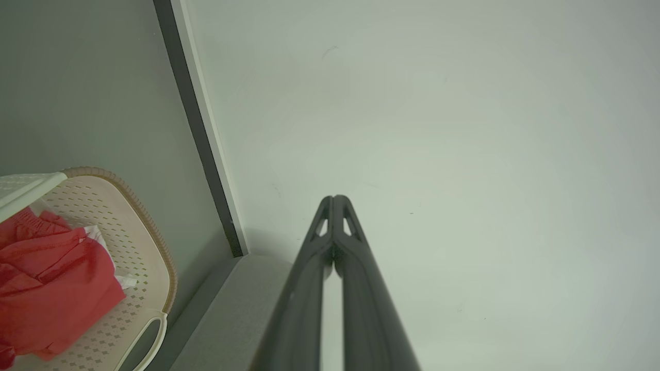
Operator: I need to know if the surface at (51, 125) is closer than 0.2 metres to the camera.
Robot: No.
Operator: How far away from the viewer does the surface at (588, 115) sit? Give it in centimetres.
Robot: The camera is 40.4 centimetres from the surface at (588, 115).
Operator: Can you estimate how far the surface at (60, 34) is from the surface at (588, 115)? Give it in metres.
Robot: ~0.832 metres
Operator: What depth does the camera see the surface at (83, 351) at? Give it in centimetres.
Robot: It's 30.5 centimetres away.
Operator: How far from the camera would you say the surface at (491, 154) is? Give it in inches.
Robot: 18.4 inches or so.
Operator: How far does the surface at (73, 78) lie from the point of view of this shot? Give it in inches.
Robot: The depth is 14.0 inches.
